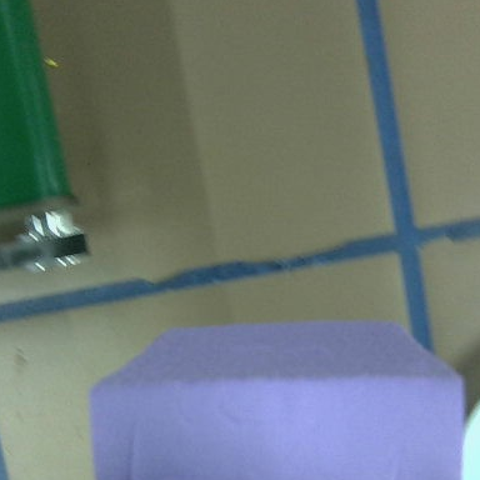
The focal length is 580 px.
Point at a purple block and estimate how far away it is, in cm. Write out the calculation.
Pixel: (288, 449)
Edges: (94, 448), (460, 448)
Size in the image = 460 - 94 = 366 px
Real size ≈ 6.6 cm
Distance = focal length × real size / size in the image = 580 × 6.6 / 366 = 10.5 cm
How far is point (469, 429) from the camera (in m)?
0.289
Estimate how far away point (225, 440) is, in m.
0.104
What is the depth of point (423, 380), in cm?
10.0
